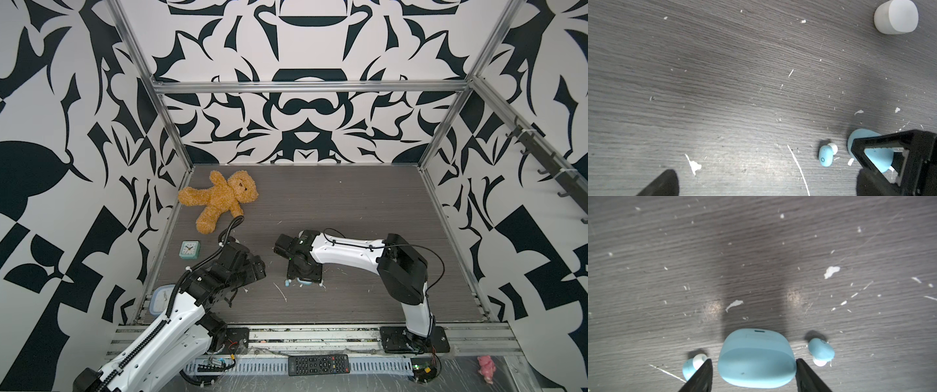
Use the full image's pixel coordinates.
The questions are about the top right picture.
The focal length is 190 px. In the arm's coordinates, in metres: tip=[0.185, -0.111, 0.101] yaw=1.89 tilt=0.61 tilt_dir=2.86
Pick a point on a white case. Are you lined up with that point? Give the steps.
White case: at (896, 16)
Spot straight below the gripper: (727, 133)
Error right in the image ≈ 0.204 m
Error up in the image ≈ 0.124 m
Image right, in the arm's axes = (cos(yaw), sin(yaw)) = (cos(1.89), sin(1.89)) = (-0.314, 0.949)
Image up, in the arm's axes = (-sin(yaw), cos(yaw)) = (-0.949, -0.314)
Move = error right × image right + error up × image up = 0.204 × (-0.314, 0.949) + 0.124 × (-0.949, -0.314) = (-0.182, 0.155) m
Target = tip + move = (0.185, -0.111) + (-0.182, 0.155) = (0.003, 0.044) m
Distance to move = √((-0.182)² + 0.155²) = 0.239 m
Lined up (within 0.02 m)? 0.239 ≥ 0.02, so no
